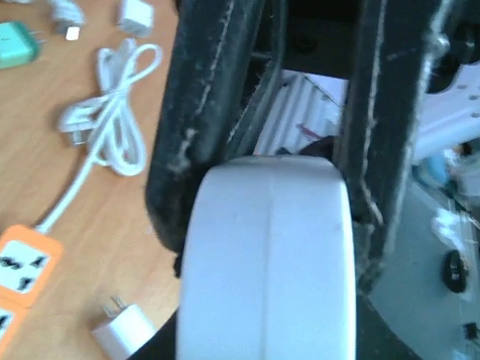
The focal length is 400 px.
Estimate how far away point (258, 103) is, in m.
0.08
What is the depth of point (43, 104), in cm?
42.4
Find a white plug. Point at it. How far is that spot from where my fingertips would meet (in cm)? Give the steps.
Where the fingertips would meet: at (274, 274), depth: about 9.5 cm
White plug: at (128, 329), depth: about 33.3 cm
Ahead = object depth - fingertip depth = 33.3 - 9.5 = 23.8 cm
Right of the fingertips: about -12.3 cm
Down from the fingertips: about 13.2 cm
Total distance = sqrt(ahead^2 + right^2 + down^2) = sqrt(23.8^2 + (-12.3)^2 + 13.2^2) = 29.9 cm
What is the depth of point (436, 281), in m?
0.76
